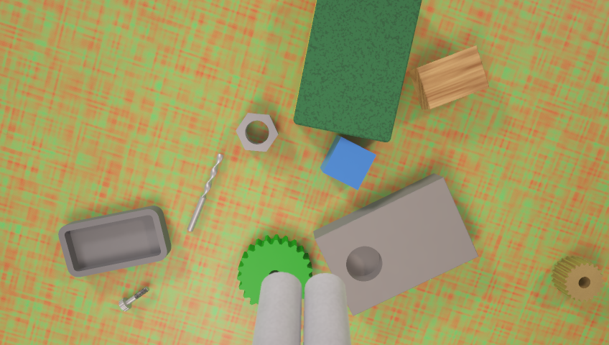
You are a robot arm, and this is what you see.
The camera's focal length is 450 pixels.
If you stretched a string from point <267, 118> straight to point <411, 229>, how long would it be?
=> 0.127m
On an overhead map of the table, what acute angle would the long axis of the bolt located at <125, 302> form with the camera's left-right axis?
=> 35 degrees
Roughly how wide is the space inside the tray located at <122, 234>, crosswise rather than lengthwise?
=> 0.030m
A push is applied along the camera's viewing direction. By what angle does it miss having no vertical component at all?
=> 82 degrees
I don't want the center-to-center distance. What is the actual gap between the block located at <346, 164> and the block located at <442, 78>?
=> 0.049m
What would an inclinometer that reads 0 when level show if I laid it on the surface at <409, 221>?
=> 0 degrees
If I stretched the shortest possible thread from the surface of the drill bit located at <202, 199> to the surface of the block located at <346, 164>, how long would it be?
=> 0.071m
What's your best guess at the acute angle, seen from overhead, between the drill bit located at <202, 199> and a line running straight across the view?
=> 67 degrees
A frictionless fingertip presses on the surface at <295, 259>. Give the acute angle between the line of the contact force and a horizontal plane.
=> 90 degrees
